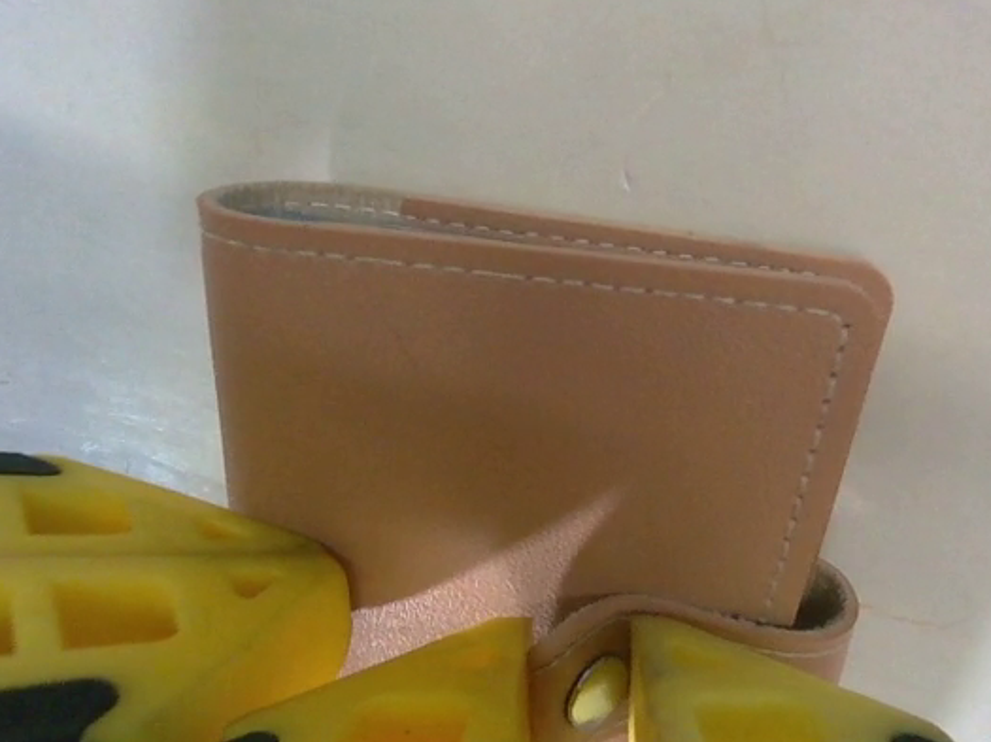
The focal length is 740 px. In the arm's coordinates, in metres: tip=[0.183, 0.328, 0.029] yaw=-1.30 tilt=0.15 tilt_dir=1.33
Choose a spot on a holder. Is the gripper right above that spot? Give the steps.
Holder: pixel (542, 412)
Spot straight below the gripper: (584, 656)
Error right in the picture ≈ -0.004 m
Error up in the picture ≈ 0.033 m
Picture right, in the arm's axes = (cos(yaw), sin(yaw)) = (cos(-1.30), sin(-1.30)) = (0.267, -0.964)
Picture up, in the arm's axes = (-sin(yaw), cos(yaw)) = (0.964, 0.267)
Move = error right · picture right + error up · picture up = -0.004 · (0.267, -0.964) + 0.033 · (0.964, 0.267) = (0.031, 0.013) m
Goal = tip + move = (0.183, 0.328) + (0.031, 0.013) = (0.214, 0.341) m
Length of the move = √(0.031² + 0.013²) = 0.034 m
Lined up (within 0.02 m)? 0.034 ≥ 0.02, so no
